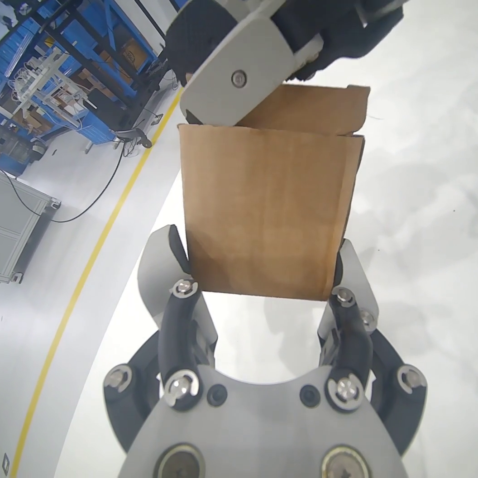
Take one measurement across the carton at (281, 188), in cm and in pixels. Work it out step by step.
Actual size ≈ 8.0 cm
Opposite edges: (182, 180), (351, 194)
Apparent size = √((351 - 182)² + (194 - 180)²) = 170 px
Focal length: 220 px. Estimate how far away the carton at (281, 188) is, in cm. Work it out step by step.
Distance = focal length × actual size / apparent size = 220 × 8.0 / 170 = 10.4 cm
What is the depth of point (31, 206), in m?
2.136
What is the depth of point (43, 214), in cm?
234.4
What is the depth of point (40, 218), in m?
2.352
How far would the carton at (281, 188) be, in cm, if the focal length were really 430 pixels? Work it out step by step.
Distance = focal length × actual size / apparent size = 430 × 8.0 / 170 = 20.2 cm
